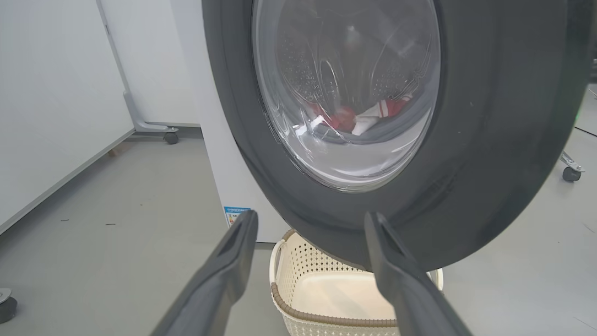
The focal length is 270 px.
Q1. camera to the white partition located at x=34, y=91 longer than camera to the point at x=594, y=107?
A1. nope

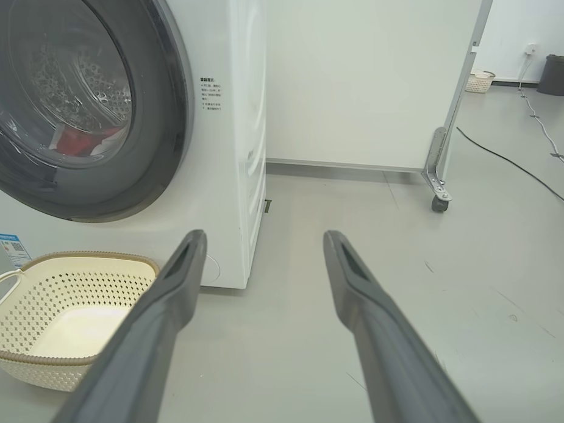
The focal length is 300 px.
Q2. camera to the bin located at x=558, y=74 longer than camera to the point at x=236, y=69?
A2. yep

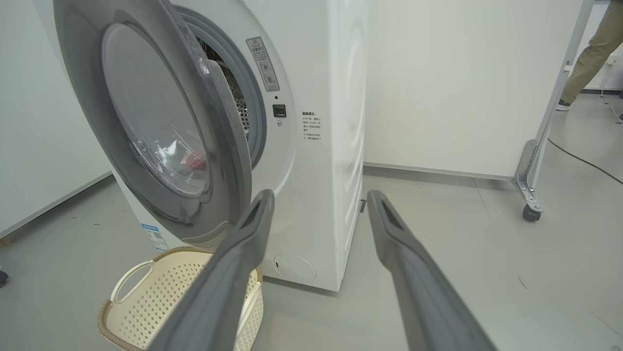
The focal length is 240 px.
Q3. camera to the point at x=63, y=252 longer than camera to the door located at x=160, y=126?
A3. yep

